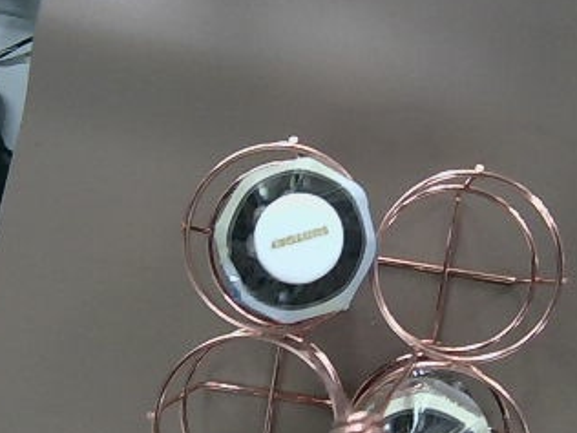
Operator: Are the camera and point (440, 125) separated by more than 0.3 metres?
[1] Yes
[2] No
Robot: 1
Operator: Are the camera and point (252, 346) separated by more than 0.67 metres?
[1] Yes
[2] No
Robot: 2
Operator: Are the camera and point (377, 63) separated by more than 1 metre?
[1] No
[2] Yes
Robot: 1
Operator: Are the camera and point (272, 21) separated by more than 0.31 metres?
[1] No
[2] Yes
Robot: 2
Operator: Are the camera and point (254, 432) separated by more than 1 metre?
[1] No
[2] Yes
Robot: 1
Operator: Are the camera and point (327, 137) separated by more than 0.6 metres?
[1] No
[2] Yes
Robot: 1
